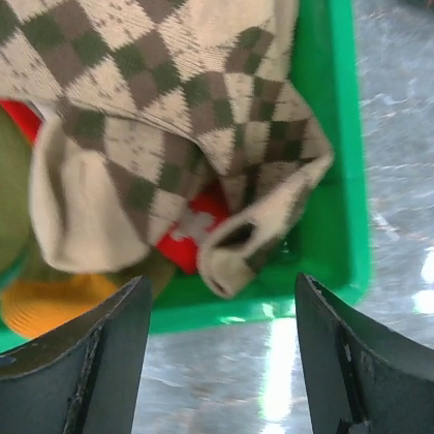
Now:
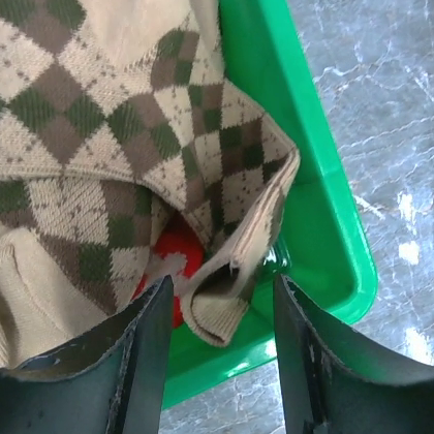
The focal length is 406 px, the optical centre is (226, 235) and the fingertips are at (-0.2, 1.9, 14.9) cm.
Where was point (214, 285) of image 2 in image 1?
[230, 243]
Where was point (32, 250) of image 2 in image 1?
[97, 171]
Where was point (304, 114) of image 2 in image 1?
[344, 123]
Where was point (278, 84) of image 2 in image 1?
[329, 93]
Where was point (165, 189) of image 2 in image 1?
[213, 153]
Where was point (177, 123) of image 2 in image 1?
[235, 103]
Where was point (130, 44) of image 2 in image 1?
[216, 30]
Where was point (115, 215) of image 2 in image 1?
[167, 162]
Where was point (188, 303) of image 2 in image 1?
[205, 252]
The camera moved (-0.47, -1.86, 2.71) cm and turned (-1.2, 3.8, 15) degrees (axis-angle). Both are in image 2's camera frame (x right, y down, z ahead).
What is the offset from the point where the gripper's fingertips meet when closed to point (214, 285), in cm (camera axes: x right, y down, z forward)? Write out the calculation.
In image 1: (230, 243)
Lens distortion: small
Without the rotation = (230, 243) rotated by (1.2, -3.8, -15) degrees = (204, 237)
Shift in y = 237 - 285 = -48 px
Pixels from centre = 237 - 235 = 2 px
Depth = (focal length * move down - pixels from centre * move ahead) / shift = (406 * (-1.86) - 2 * 2.71) / (-48) = (-755.16 - 5.42) / (-48) = -760.58 / (-48) = 15.8 cm
Right of the camera = (x - centre x) * depth / focal length = (214 - 226) * 15.8 / 406 = -0.5 cm
Down from the camera = (y - centre y) * depth / focal length = (285 - 235) * 15.8 / 406 = 1.9 cm
From the fingertips = (right, down, depth) - fingertips = (-0.5, 1.9, 15.8) - (-0.2, 1.9, 14.9) = (-0.3, 0.0, 0.9) cm
Between the fingers? yes
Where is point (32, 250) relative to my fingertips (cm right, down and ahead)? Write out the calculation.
In image 1: (97, 171)
Lens distortion: small
Without the rotation = (97, 171) rotated by (1.2, -3.8, -15) degrees = (53, 201)
Shift in y = 201 - 250 = -49 px
Pixels from centre = 201 - 235 = -34 px
Depth = (focal length * move down - pixels from centre * move ahead) / shift = (406 * (-1.86) - (-34) * 2.71) / (-49) = (-755.16 - (-92.14)) / (-49) = -663.02 / (-49) = 13.5 cm
Right of the camera = (x - centre x) * depth / focal length = (32 - 226) * 13.5 / 406 = -6.5 cm
Down from the camera = (y - centre y) * depth / focal length = (250 - 235) * 13.5 / 406 = 0.5 cm
From the fingertips = (right, down, depth) - fingertips = (-6.5, 0.5, 13.5) - (-0.2, 1.9, 14.9) = (-6.3, -1.4, -1.4) cm
Between the fingers? no
